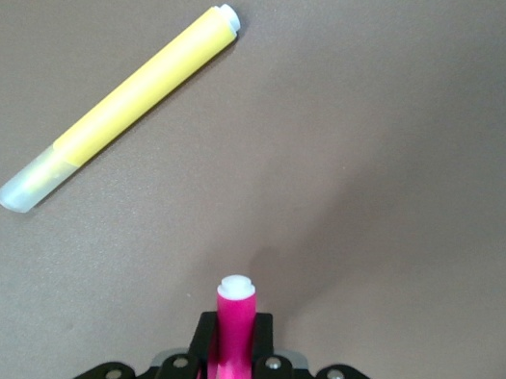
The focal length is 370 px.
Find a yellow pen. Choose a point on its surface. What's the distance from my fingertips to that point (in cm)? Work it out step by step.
Where the fingertips would meet: at (239, 337), depth ≈ 16.4 cm
Yellow pen: at (206, 37), depth ≈ 15.6 cm
Forward = object depth - fingertip depth = 15.6 - 16.4 = -0.8 cm
Right of the fingertips ≈ -1.3 cm
Down from the fingertips ≈ -12.9 cm
Straight-line distance = √(forward² + right² + down²) = √((-0.8)² + (-1.3)² + (-12.9)²) = 13.0 cm
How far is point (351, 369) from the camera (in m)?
0.11
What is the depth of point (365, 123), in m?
0.17
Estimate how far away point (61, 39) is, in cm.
16.8
